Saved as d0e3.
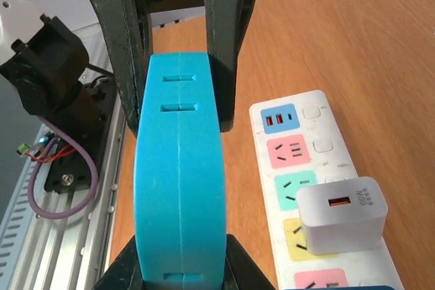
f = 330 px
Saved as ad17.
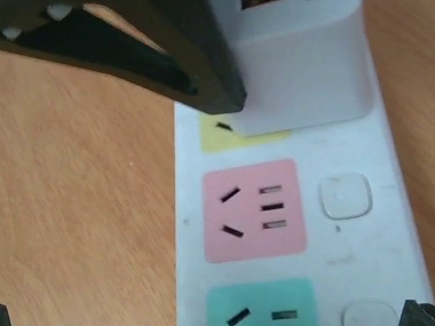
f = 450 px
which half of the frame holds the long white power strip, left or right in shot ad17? Right.
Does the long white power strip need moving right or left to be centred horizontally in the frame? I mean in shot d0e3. Left.
